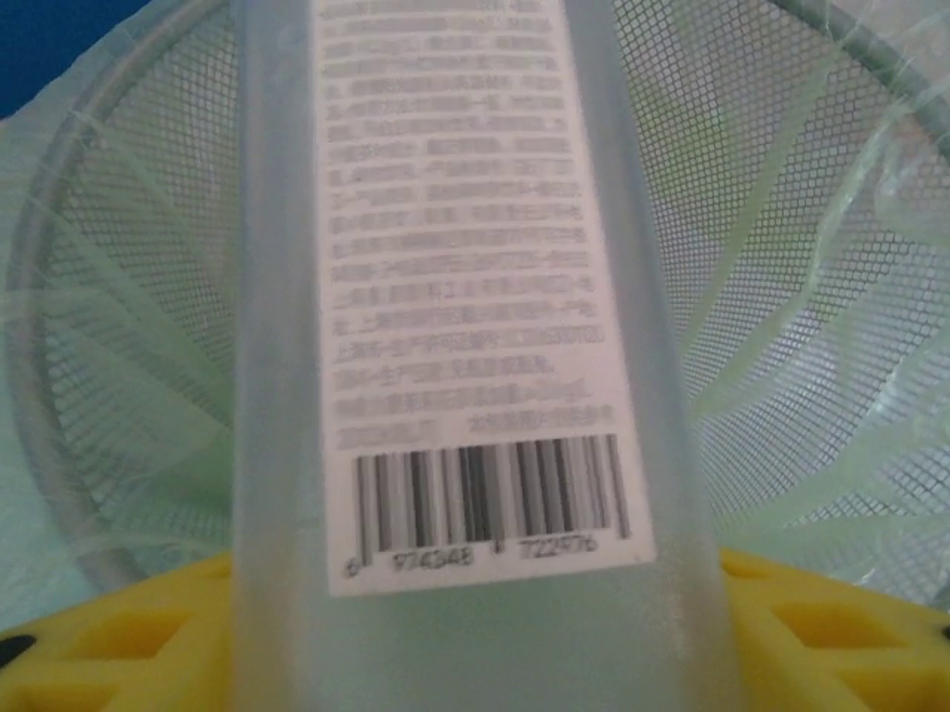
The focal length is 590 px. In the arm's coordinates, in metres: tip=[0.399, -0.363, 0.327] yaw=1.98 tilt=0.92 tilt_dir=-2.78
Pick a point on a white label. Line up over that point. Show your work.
White label: pixel (480, 433)
Where the gripper would land: (485, 572)
Gap right in the picture ≈ -0.002 m
Gap up in the picture ≈ 0.010 m
Picture right, in the arm's axes = (cos(yaw), sin(yaw)) = (cos(1.98), sin(1.98)) = (-0.398, 0.917)
Picture up, in the arm's axes = (-sin(yaw), cos(yaw)) = (-0.917, -0.398)
Move = gap right × picture right + gap up × picture up = -0.002 × (-0.398, 0.917) + 0.010 × (-0.917, -0.398) = (-0.008, -0.006) m
New position = tip + move = (0.399, -0.363) + (-0.008, -0.006) = (0.391, -0.369) m
Distance to move = √((-0.008)² + (-0.006)²) = 0.010 m
Lined up before the move (within 0.02 m)? 0.010 < 0.02, so yes
